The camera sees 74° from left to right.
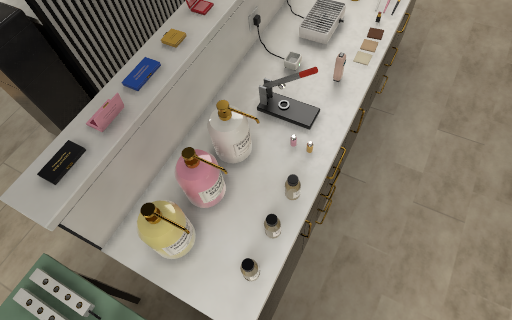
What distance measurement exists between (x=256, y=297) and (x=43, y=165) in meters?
0.785

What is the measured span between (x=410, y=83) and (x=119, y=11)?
2178mm

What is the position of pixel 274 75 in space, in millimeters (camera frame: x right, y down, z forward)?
(85, -390, 1563)

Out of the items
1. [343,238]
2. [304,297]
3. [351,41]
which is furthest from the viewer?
[343,238]

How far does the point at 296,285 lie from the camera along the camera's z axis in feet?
6.327

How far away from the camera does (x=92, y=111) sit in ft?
3.758

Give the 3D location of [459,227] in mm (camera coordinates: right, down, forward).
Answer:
(1210, 401, 2015)

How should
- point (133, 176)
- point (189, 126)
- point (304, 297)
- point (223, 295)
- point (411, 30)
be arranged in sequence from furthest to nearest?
point (411, 30)
point (304, 297)
point (189, 126)
point (133, 176)
point (223, 295)

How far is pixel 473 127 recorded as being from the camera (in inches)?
92.58

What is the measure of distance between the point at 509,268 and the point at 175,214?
1.904 meters

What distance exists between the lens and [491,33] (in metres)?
2.784

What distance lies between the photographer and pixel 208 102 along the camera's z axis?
4.922ft

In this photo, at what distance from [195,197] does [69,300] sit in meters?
0.535

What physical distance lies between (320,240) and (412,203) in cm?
62.8

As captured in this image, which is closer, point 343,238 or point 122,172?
point 122,172

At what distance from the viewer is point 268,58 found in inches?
63.85

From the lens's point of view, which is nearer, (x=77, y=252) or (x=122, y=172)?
(x=122, y=172)

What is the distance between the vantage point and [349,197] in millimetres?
2169

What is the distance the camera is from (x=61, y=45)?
206.3cm

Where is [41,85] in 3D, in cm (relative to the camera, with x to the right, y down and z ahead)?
(-132.3, -46.0, 209.1)

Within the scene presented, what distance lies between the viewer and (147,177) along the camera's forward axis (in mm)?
1298

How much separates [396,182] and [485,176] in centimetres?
55.8
